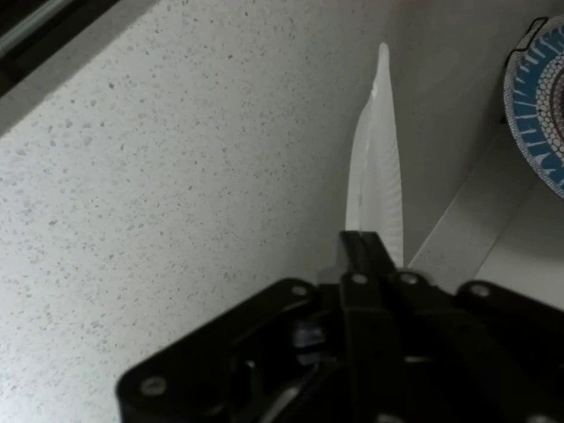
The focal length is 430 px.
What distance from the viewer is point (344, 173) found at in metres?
0.487

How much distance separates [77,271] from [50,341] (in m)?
0.052

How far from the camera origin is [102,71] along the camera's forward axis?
241 mm

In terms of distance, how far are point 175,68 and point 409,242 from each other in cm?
57.0

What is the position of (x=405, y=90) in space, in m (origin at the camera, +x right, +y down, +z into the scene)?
(0.147, -0.145, 0.518)

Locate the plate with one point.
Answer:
(378, 158)

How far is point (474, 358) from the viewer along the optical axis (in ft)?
0.285

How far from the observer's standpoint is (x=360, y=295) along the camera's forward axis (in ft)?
0.388

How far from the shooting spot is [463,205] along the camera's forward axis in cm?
82.4

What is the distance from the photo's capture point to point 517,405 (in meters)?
0.072

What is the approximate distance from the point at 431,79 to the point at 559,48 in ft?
1.269

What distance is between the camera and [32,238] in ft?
0.818

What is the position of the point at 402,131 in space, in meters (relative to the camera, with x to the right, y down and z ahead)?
(0.154, -0.103, 0.556)

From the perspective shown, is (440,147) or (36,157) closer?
(36,157)

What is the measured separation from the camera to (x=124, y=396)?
0.080m

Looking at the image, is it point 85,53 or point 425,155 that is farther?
point 425,155

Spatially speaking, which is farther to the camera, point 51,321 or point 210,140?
point 210,140

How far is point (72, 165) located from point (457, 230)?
71.2cm
